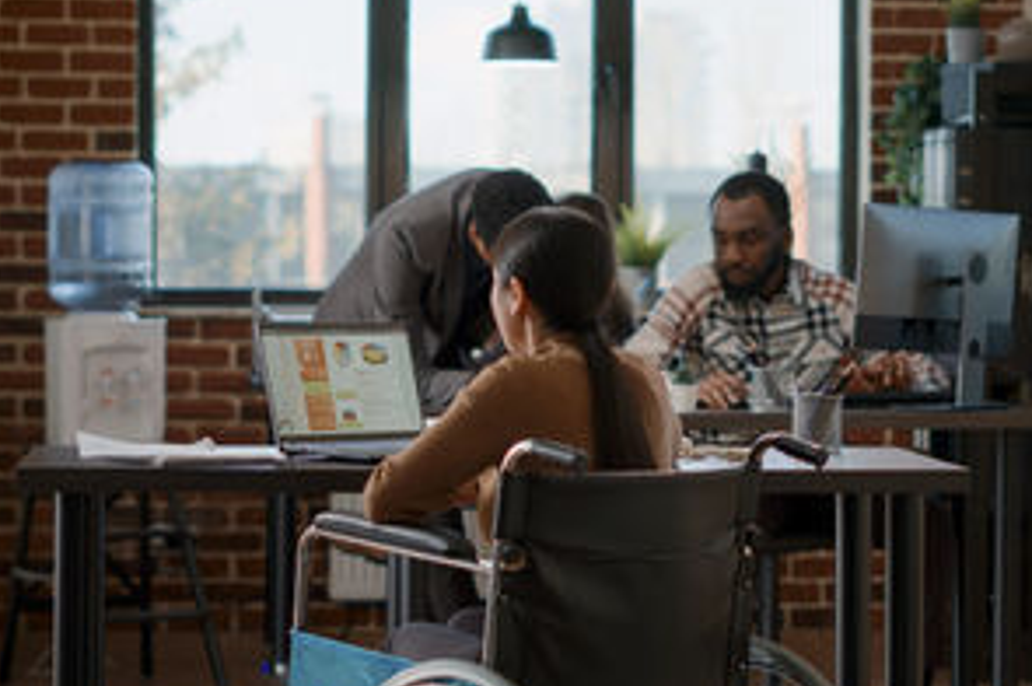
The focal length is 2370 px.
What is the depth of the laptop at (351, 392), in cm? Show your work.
Endpoints: (264, 394), (420, 394)
Real size ≈ 26.8 cm
Size in the image = 420 − 264 = 156 px
Depth = focal length × real size / size in the image = 2370 × 26.8 / 156 = 407.2 cm
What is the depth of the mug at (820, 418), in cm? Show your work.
Endpoints: (828, 393), (828, 454)
Real size ≈ 10.6 cm
Size in the image = 454 − 393 = 61 px
Depth = focal length × real size / size in the image = 2370 × 10.6 / 61 = 411.8 cm
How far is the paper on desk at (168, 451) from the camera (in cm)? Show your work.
Endpoints: (75, 447), (286, 458)
Real size ≈ 35.5 cm
Size in the image = √((286 − 75)² + (458 − 447)²) = 211 px
Depth = focal length × real size / size in the image = 2370 × 35.5 / 211 = 398.7 cm
